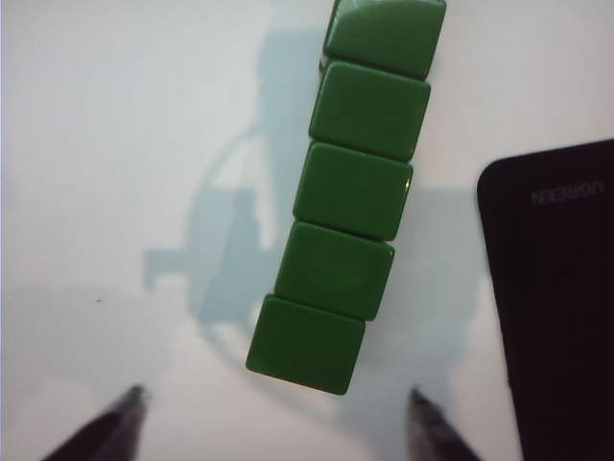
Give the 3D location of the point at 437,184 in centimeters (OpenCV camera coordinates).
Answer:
(6.2, -2.4, 21.9)

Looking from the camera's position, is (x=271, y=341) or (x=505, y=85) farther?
(x=505, y=85)

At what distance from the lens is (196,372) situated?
0.733 ft

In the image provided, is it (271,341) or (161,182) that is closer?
(271,341)

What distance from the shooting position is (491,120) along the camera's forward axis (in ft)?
0.714

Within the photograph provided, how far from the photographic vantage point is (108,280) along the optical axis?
0.221m

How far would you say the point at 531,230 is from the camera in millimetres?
216

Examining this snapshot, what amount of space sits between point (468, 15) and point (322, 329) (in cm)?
16.7

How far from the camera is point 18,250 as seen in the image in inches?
8.66

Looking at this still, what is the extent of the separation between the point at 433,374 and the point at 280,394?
3.10 inches

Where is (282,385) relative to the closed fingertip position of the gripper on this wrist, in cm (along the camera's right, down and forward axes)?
(-0.8, 4.1, 12.9)

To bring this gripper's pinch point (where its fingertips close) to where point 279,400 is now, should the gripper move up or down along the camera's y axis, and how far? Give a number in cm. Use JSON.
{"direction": "down", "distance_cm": 4.8}

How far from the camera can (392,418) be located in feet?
0.738

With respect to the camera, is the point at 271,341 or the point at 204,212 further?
the point at 204,212

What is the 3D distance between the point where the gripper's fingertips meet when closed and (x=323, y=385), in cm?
8.9

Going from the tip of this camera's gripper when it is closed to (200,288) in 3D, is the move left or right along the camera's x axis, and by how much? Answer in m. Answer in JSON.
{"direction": "left", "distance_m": 0.049}

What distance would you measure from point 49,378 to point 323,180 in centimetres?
17.6

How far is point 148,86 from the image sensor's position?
216mm

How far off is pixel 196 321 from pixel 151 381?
39mm

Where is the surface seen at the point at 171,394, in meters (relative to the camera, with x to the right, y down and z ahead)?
(-0.074, 0.083, 0.224)

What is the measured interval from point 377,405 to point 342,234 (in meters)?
0.103

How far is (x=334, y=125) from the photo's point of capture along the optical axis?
173mm

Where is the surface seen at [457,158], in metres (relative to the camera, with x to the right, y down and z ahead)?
(0.071, -0.036, 0.219)

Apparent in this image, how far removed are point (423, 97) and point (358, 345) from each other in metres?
0.103

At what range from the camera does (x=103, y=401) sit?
8.82 inches
